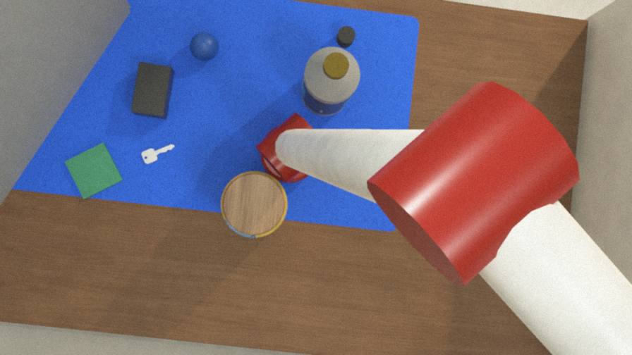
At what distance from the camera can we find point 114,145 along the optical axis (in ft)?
3.03

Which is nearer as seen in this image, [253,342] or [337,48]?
[337,48]

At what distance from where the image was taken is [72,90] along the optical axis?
0.91 metres

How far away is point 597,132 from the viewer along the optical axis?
0.92 metres

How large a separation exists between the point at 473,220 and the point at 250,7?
75.3 cm

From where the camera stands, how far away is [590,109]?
0.95 metres

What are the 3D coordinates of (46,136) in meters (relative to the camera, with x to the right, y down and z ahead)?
(-0.375, -0.056, 0.916)

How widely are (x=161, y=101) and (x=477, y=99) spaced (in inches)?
27.03

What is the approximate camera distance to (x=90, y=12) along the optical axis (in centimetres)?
81.5

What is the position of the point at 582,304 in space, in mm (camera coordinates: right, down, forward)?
(110, 52, 272)

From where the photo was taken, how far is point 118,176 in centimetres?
91.5

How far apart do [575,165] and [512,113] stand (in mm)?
34

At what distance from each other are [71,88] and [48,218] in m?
0.18

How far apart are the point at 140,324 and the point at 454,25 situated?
61.9 cm

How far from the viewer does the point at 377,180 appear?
0.904ft

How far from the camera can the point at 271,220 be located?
79.9 centimetres

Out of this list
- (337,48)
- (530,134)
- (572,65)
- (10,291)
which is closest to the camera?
(530,134)

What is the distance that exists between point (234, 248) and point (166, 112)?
0.700 feet

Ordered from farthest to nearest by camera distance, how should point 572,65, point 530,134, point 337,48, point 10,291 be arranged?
point 572,65 → point 10,291 → point 337,48 → point 530,134

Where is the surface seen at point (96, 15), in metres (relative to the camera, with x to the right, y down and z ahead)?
(-0.279, -0.205, 0.837)

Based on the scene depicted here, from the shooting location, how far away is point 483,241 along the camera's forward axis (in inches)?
10.29

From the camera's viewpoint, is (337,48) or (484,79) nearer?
(337,48)

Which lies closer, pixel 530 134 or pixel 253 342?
pixel 530 134
